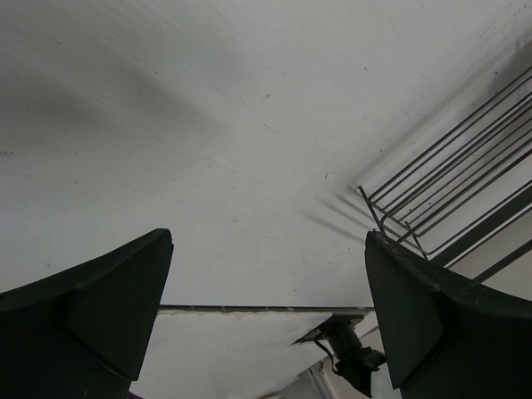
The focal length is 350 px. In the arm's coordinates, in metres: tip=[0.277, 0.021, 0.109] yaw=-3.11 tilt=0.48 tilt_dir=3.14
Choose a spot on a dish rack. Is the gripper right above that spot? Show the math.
Dish rack: at (451, 200)
Where the gripper would land: (192, 109)
Error right in the image ≈ 0.338 m
Error up in the image ≈ -0.280 m
Image right, in the arm's axes = (cos(yaw), sin(yaw)) = (cos(-3.11), sin(-3.11)) = (-1.000, -0.032)
Image up, in the arm's axes = (-sin(yaw), cos(yaw)) = (0.032, -1.000)
Move = error right × image right + error up × image up = 0.338 × (-1.000, -0.032) + (-0.280) × (0.032, -1.000) = (-0.347, 0.269) m
Goal = tip + move = (0.277, 0.021) + (-0.347, 0.269) = (-0.070, 0.290) m
Distance to move = √((-0.347)² + 0.269²) = 0.439 m
Lined up (within 0.02 m)? 0.439 ≥ 0.02, so no
